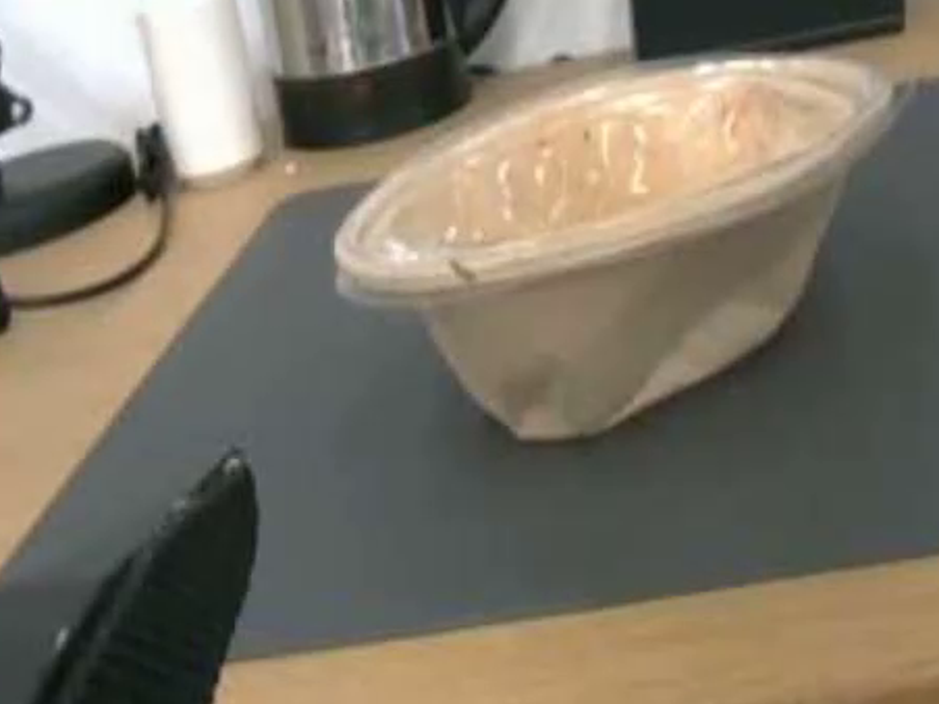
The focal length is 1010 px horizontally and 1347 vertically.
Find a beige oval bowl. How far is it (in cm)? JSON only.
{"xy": [615, 235], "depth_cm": 29.2}
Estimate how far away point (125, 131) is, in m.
0.91
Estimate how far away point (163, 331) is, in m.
0.51
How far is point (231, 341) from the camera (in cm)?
48.3
